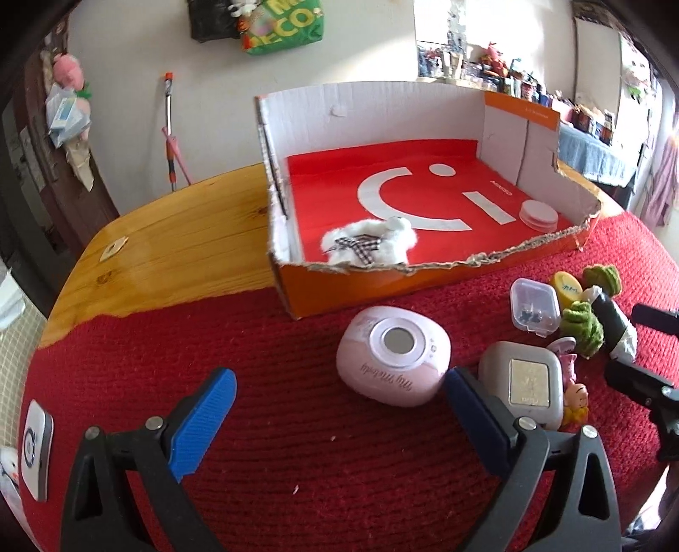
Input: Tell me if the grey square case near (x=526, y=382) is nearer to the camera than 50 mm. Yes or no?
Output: no
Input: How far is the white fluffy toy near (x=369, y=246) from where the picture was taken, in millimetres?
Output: 152
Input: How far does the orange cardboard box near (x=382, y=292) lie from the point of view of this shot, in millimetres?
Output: 143
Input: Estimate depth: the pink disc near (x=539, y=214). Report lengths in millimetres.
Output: 177
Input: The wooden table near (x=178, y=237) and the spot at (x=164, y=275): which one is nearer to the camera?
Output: spot at (x=164, y=275)
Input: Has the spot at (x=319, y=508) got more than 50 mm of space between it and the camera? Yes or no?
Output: yes
